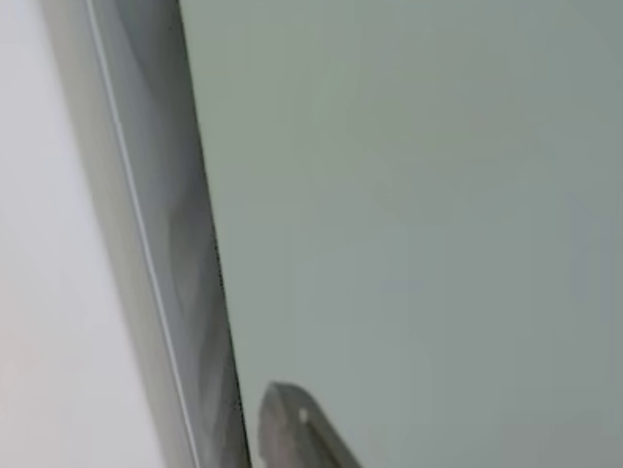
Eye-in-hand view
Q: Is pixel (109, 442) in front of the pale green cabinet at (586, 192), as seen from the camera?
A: Nope
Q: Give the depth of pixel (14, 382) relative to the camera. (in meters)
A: ~0.304 m
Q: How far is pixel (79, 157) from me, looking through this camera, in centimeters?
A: ~24.8 cm
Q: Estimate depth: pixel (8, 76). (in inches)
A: ~9.0 in
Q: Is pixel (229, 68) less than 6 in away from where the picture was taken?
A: Nope
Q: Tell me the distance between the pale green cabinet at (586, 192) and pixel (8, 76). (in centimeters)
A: ~18.8 cm
